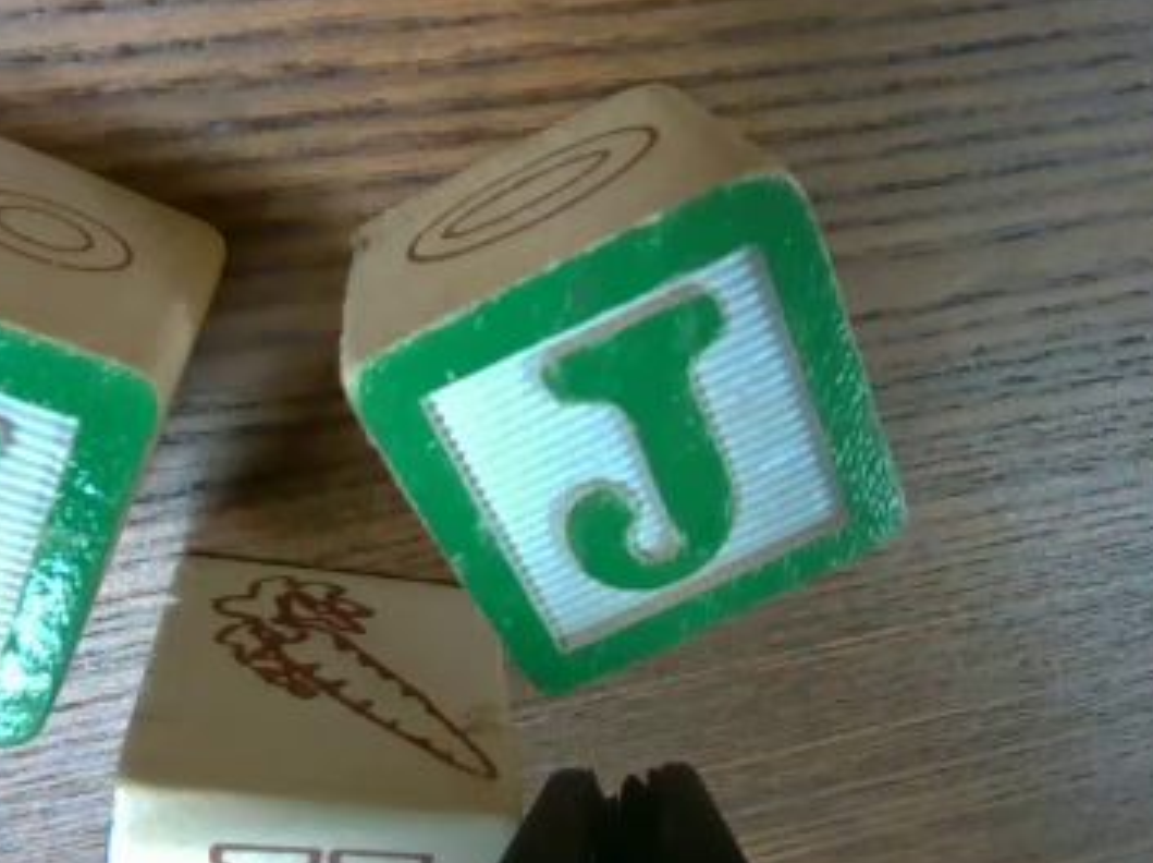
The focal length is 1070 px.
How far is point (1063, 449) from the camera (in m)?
0.115
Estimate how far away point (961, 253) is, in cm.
10.1
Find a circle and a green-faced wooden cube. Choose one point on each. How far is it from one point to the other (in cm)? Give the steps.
Circle: at (566, 174), depth: about 7.6 cm
Green-faced wooden cube: at (609, 380), depth: about 6.7 cm
Offset across the image: about 1.6 cm
Depth offset = 7.6 - 6.7 = 0.9 cm
Straight-line distance = sqrt(offset across the image^2 + depth offset^2) = sqrt(1.6^2 + 0.9^2) = 1.8 cm
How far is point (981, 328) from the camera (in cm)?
10.6
